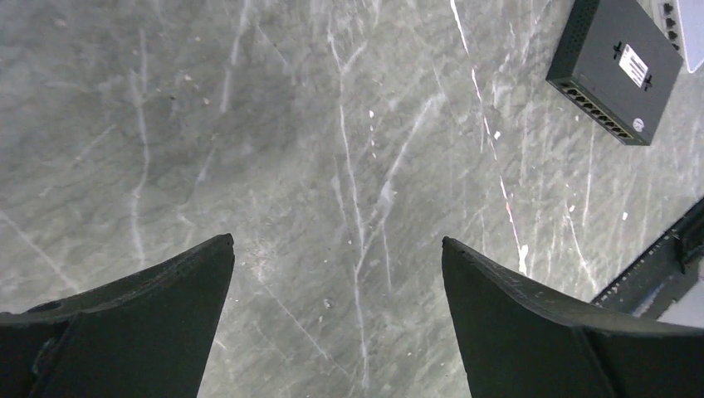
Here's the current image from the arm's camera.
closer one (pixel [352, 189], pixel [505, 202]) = pixel [352, 189]
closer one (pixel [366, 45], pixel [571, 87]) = pixel [366, 45]
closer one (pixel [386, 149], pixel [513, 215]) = pixel [386, 149]
